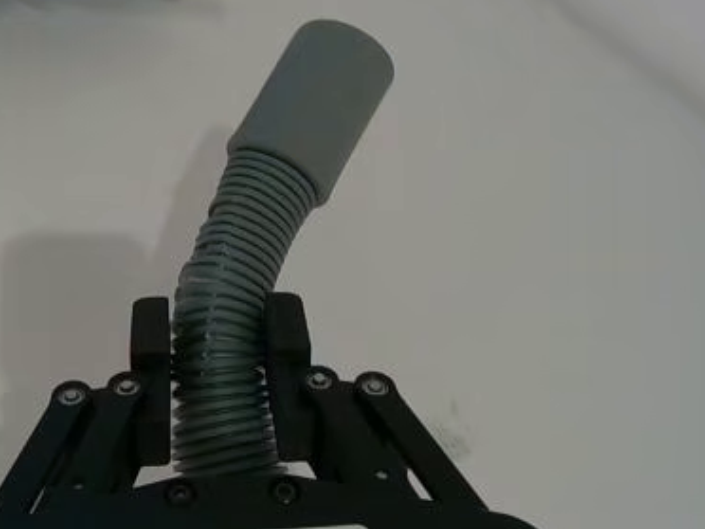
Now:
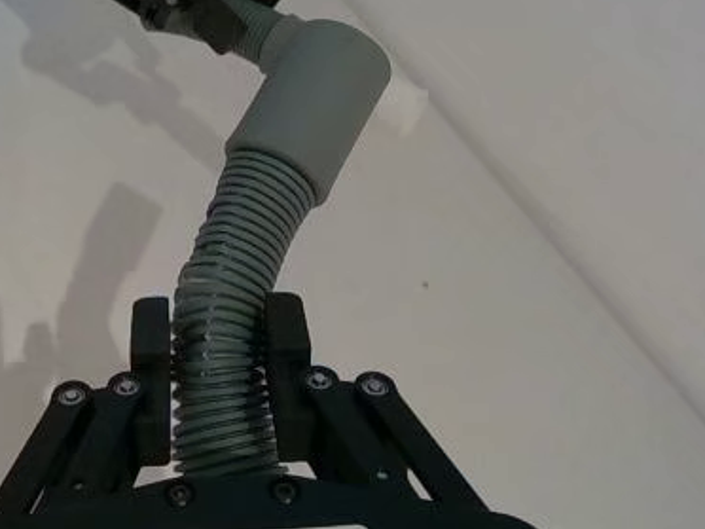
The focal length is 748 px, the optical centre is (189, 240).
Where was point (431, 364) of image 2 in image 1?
hidden
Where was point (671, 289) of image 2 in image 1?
out of view
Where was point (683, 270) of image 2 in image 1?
out of view
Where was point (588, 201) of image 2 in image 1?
out of view
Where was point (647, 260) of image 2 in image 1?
out of view
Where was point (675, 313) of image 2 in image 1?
out of view
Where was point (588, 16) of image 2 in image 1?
out of view
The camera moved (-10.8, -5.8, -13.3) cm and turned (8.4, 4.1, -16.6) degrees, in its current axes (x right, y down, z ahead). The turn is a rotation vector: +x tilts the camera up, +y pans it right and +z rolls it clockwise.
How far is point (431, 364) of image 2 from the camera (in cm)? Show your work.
In image 1: hidden, so can't triangulate
Depth ≈ 44.0 cm
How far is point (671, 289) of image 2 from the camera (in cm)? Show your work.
In image 1: out of view, so can't triangulate
Depth ≈ 51.5 cm
